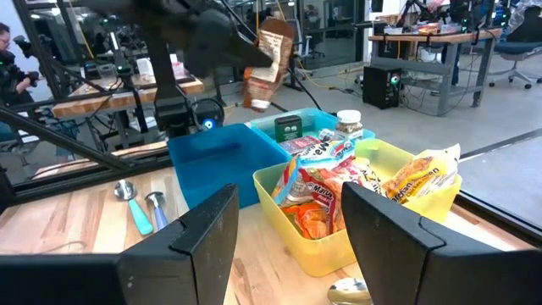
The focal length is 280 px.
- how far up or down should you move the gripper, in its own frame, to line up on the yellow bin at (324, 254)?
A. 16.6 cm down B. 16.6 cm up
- A
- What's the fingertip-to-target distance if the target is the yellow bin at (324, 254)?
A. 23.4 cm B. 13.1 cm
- A
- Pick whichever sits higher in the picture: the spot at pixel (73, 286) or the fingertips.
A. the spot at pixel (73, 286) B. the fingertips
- B
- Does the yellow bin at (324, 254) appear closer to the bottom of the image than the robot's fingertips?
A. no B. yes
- B
